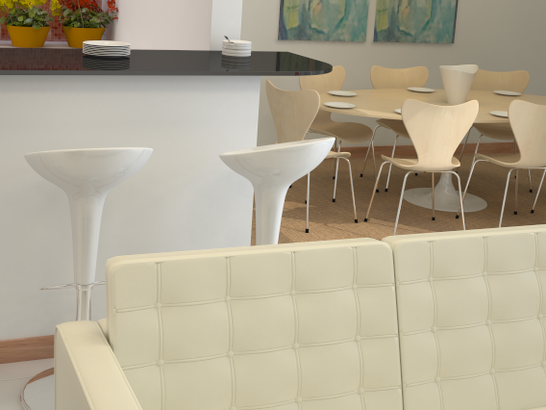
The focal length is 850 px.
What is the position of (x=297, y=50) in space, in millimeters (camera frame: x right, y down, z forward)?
(208, -1288, 7048)

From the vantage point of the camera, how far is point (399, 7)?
7.30 m

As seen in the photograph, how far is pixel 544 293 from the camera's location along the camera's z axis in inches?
101

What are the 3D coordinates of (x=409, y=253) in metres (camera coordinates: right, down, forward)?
(0.37, 0.13, 2.39)

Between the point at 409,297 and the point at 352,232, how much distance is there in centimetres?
312

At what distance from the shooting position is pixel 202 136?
3.57m

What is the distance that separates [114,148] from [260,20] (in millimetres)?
4237

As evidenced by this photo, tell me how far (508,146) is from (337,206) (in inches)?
112

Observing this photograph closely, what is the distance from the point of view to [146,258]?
211 cm

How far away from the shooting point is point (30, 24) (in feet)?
18.7

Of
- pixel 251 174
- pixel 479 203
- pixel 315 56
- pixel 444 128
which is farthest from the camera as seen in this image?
pixel 315 56

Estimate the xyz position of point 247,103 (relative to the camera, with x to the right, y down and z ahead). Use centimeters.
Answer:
(-11, -43, 362)

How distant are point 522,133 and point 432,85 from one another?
7.61 ft

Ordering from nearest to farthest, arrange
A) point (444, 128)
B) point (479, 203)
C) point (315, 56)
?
point (444, 128), point (479, 203), point (315, 56)

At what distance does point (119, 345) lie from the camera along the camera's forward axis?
207 cm

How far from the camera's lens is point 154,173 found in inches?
139

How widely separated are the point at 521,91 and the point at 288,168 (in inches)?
172

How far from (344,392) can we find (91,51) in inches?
78.5

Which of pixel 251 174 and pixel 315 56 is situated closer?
pixel 251 174

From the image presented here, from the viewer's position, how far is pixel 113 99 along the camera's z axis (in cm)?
338

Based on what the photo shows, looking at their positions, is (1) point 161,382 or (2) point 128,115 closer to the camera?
(1) point 161,382

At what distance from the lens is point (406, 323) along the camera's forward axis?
93.9 inches

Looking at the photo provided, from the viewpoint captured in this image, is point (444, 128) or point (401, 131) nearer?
point (444, 128)
